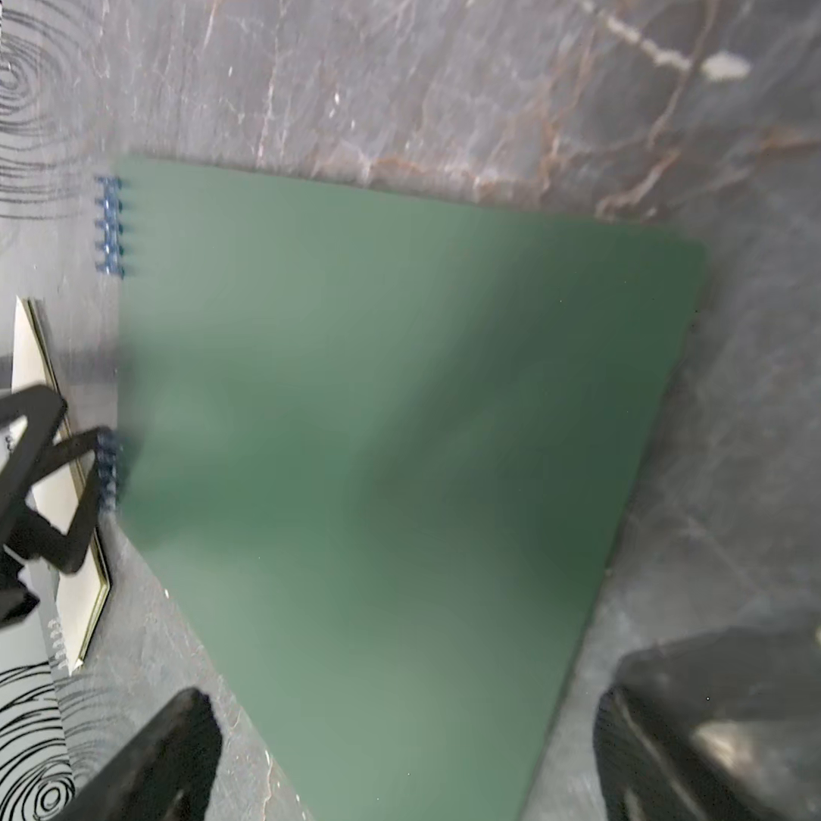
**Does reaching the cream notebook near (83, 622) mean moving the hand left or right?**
Left

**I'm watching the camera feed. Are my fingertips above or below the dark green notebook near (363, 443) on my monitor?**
Below

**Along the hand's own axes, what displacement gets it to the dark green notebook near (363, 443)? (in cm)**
1.3 cm left; 2.2 cm up; 5.9 cm forward

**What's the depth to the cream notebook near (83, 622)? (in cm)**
39.6 cm

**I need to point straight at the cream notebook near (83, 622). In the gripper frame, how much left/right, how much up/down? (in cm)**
25.4 cm left; 21.8 cm down

